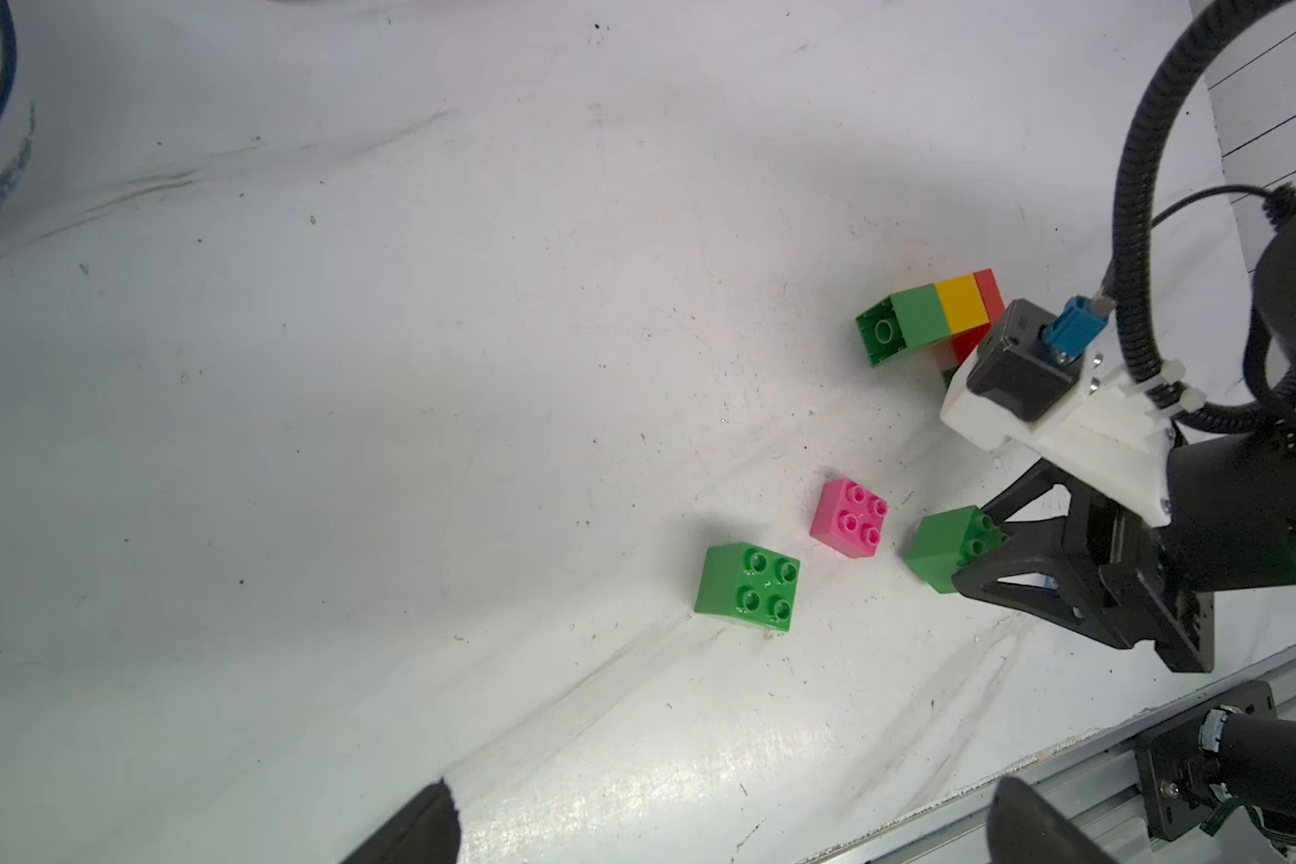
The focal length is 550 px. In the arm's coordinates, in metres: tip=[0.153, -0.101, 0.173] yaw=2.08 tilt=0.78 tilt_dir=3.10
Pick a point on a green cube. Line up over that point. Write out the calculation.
Green cube: at (747, 576)
Going straight down, the gripper lands at: (530, 678)
Offset right in the picture: about 0.084 m
Offset up in the picture: about 0.040 m
Picture right, in the arm's axes = (cos(yaw), sin(yaw)) = (cos(2.08), sin(2.08)) = (-0.487, 0.873)
Picture up, in the arm's axes = (-sin(yaw), cos(yaw)) = (-0.873, -0.487)
Move = offset right * picture right + offset up * picture up = 0.084 * (-0.487, 0.873) + 0.040 * (-0.873, -0.487) = (-0.076, 0.054) m
New position = tip + move = (0.153, -0.101) + (-0.076, 0.054) = (0.077, -0.047) m
Length of the move = sqrt((-0.076)^2 + 0.054^2) = 0.093 m
Already lined up (within 0.02 m)? 0.093 >= 0.02, so no
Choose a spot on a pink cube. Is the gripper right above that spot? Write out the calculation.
Pink cube: at (850, 514)
Going straight down, the gripper lands at: (530, 678)
Offset right in the picture: about 0.155 m
Offset up in the picture: about 0.071 m
Picture right, in the arm's axes = (cos(yaw), sin(yaw)) = (cos(2.08), sin(2.08)) = (-0.487, 0.873)
Picture up, in the arm's axes = (-sin(yaw), cos(yaw)) = (-0.873, -0.487)
Move = offset right * picture right + offset up * picture up = 0.155 * (-0.487, 0.873) + 0.071 * (-0.873, -0.487) = (-0.137, 0.101) m
New position = tip + move = (0.153, -0.101) + (-0.137, 0.101) = (0.016, 0.000) m
Length of the move = sqrt((-0.137)^2 + 0.101^2) = 0.170 m
Lined up (within 0.02 m)? 0.170 >= 0.02, so no
